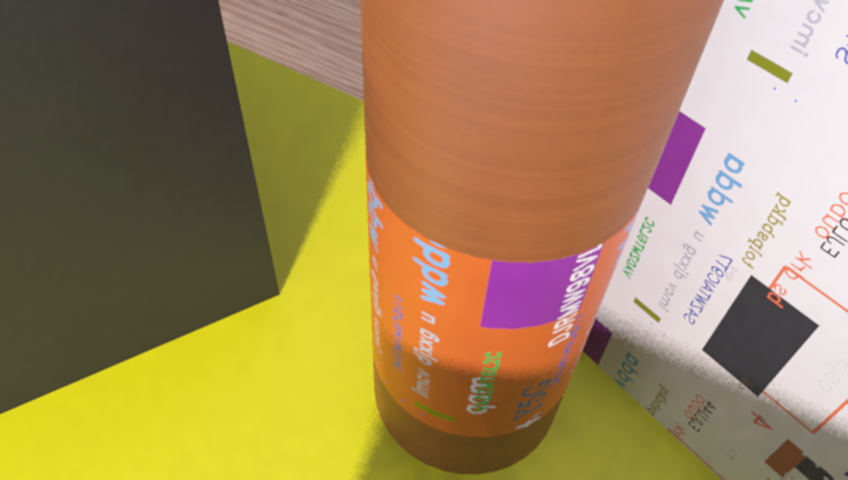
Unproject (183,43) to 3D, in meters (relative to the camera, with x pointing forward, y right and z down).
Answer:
(0.245, -0.082, -0.067)

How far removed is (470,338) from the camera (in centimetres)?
23.1

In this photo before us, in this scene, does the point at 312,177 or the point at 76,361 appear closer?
the point at 76,361

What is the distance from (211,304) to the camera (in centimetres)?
35.1

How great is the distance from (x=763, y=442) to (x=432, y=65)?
0.721 ft

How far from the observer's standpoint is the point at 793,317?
0.243 m

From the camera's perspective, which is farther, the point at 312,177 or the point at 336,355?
the point at 312,177

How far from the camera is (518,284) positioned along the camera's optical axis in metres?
0.206

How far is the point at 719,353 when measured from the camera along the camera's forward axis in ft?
0.921

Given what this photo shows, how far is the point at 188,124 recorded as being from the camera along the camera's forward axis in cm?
26.9

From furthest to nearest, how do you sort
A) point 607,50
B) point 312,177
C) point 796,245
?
point 312,177 → point 796,245 → point 607,50

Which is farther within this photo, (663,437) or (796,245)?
(663,437)

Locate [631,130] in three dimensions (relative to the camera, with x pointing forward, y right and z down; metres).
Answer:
(0.167, 0.048, -0.025)

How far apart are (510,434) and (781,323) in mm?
110

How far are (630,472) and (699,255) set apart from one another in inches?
4.51

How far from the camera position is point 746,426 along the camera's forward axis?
0.289 metres

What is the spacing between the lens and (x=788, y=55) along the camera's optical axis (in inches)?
7.85

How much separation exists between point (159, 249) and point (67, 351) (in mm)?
67

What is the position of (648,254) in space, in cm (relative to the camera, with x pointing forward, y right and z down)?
(28.5, 8.9, 0.6)

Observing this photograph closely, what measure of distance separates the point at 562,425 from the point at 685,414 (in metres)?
0.055

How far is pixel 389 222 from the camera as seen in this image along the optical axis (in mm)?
213

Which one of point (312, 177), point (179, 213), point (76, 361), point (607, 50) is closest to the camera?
point (607, 50)

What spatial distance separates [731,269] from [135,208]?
8.89 inches
